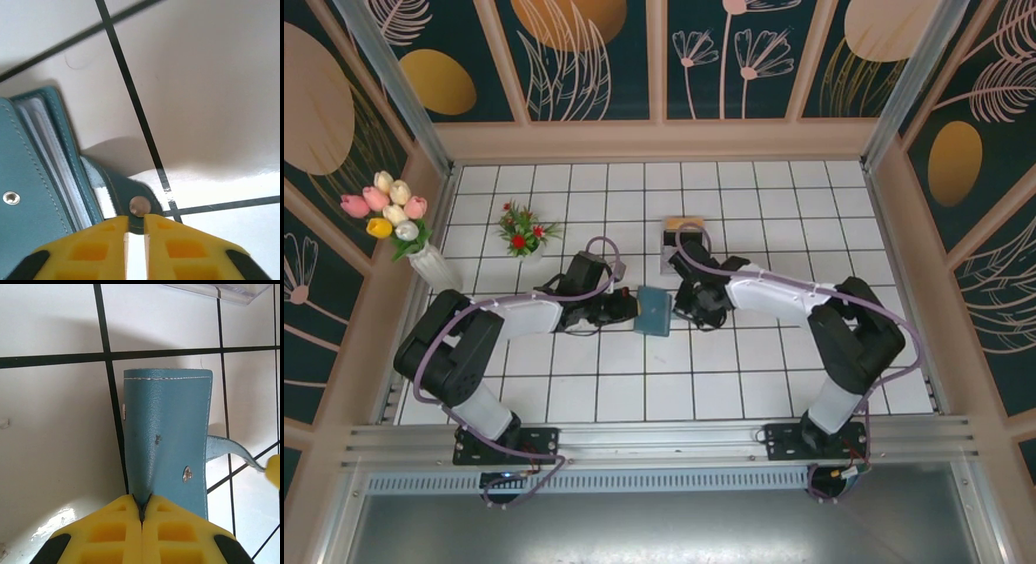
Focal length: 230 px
(1) The credit cards at x=59, y=169 sits on which side of the fingers, left or right?
a. left
b. right
Solution: a
(2) In the picture from the camera on the wrist, what's the up/down difference between the credit cards at x=59, y=169 and the gripper's direction line?
Solution: up 3 millimetres
(3) What is the remaining forward travel for the fingers to reach the credit cards at x=59, y=169?
a. 145 millimetres
b. 74 millimetres
c. 38 millimetres
Solution: c
